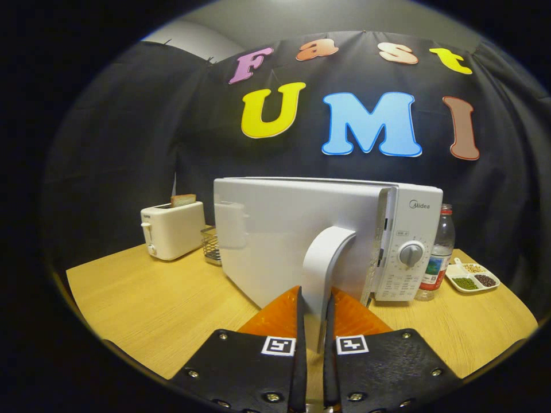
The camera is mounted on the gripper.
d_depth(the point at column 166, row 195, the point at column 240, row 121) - 17.9 cm.
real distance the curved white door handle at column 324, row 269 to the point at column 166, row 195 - 108.2 cm.
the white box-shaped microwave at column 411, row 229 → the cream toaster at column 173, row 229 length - 55.7 cm.
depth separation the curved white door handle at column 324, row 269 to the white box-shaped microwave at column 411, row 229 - 11.2 cm.
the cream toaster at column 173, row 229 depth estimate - 47.8 cm.
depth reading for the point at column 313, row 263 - 11.2 cm.
